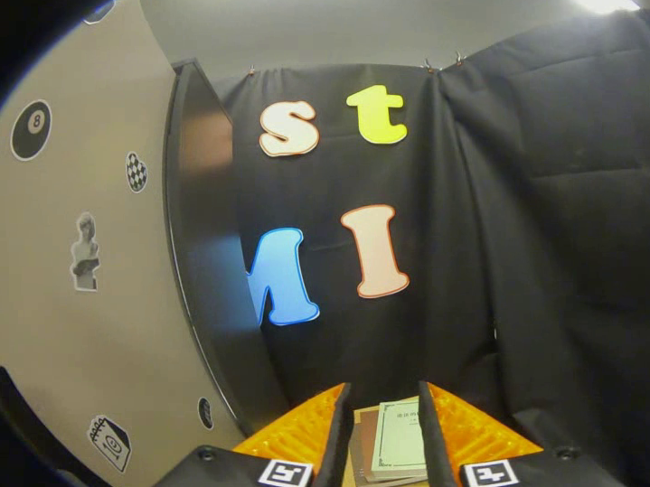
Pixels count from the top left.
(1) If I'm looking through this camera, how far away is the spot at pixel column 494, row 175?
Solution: 31.1 cm
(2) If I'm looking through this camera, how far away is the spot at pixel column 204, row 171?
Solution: 18.6 cm
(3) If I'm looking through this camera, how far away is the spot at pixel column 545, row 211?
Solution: 24.9 cm
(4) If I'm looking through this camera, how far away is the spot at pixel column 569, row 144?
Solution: 20.5 cm
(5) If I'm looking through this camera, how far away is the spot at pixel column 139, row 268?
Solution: 10.8 cm
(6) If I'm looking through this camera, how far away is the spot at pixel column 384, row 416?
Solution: 23.9 cm
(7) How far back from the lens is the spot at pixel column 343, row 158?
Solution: 37.3 cm
